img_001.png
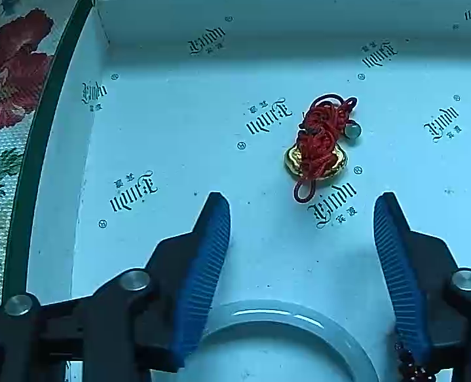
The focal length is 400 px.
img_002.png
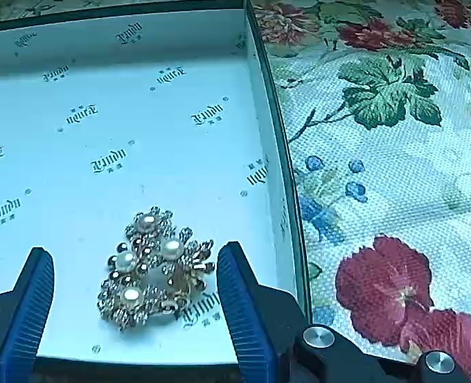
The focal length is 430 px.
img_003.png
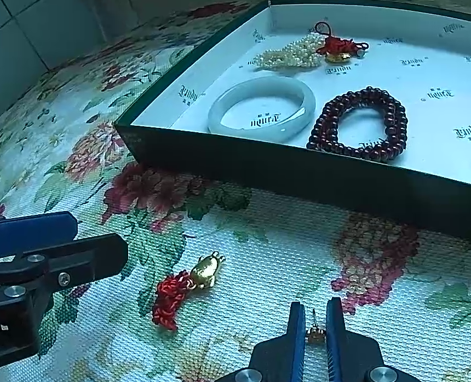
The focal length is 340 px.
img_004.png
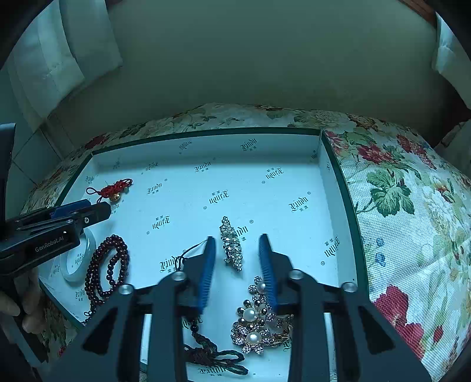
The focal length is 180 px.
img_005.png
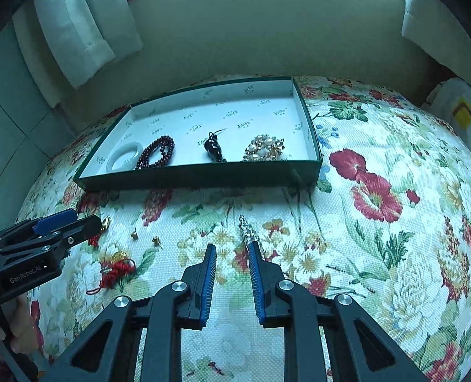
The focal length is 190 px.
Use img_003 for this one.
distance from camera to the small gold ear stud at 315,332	0.118 metres
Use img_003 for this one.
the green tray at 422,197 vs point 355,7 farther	point 355,7
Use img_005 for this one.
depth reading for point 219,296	0.131 metres
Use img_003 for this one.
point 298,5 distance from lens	0.288 metres
